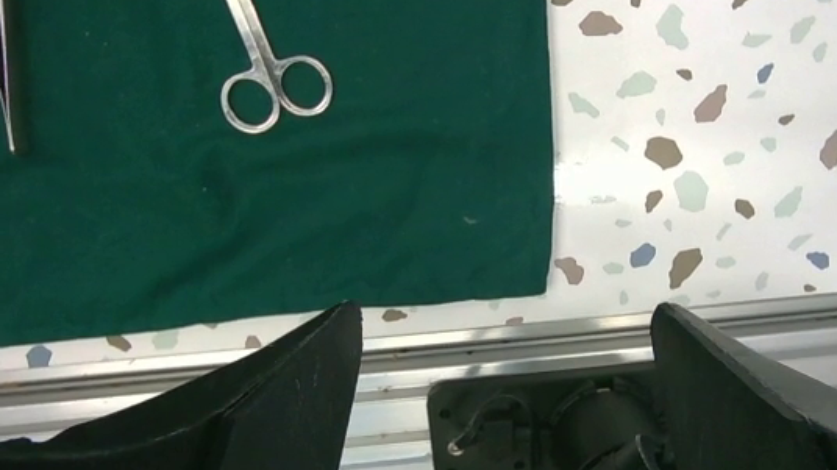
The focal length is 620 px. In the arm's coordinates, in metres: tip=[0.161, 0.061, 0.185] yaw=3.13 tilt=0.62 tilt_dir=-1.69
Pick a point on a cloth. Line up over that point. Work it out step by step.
Cloth: at (150, 216)
Where the gripper would land: (484, 192)
Gap right in the image: about -0.167 m
Gap up in the image: about -0.008 m
Image right, in the arm's axes = (cos(yaw), sin(yaw)) = (cos(3.13), sin(3.13)) = (-1.000, 0.012)
Image up, in the arm's axes = (-sin(yaw), cos(yaw)) = (-0.012, -1.000)
Move = gap right * image right + gap up * image up = -0.167 * (-1.000, 0.012) + (-0.008) * (-0.012, -1.000) = (0.167, 0.006) m
Goal = tip + move = (0.161, 0.061) + (0.167, 0.006) = (0.328, 0.067) m
Distance to move = sqrt(0.167^2 + 0.006^2) = 0.167 m
Lined up before the move (within 0.02 m)? 0.167 >= 0.02, so no
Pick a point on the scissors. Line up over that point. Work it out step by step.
Scissors: at (266, 71)
Where the gripper would land: (484, 192)
Gap right in the image: about -0.103 m
Gap up in the image: about 0.062 m
Image right, in the arm's axes = (cos(yaw), sin(yaw)) = (cos(3.13), sin(3.13)) = (-1.000, 0.012)
Image up, in the arm's axes = (-sin(yaw), cos(yaw)) = (-0.012, -1.000)
Move = gap right * image right + gap up * image up = -0.103 * (-1.000, 0.012) + 0.062 * (-0.012, -1.000) = (0.102, -0.063) m
Goal = tip + move = (0.161, 0.061) + (0.102, -0.063) = (0.263, -0.002) m
Distance to move = sqrt(0.102^2 + (-0.063)^2) = 0.120 m
Lined up before the move (within 0.02 m)? 0.120 >= 0.02, so no
